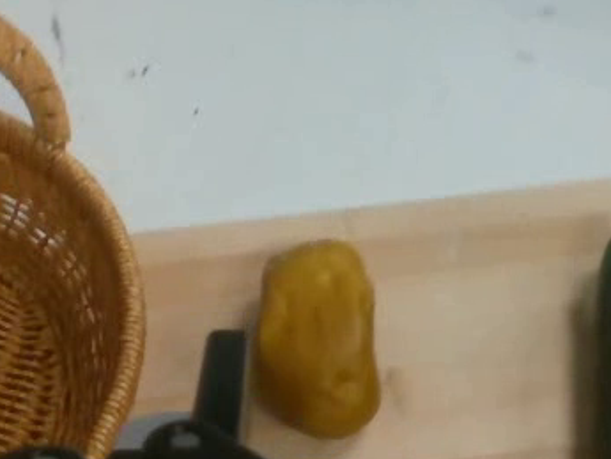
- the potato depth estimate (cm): 46.1
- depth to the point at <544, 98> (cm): 61.3
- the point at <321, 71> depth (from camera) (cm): 62.2
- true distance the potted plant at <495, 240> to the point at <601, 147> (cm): not in the image
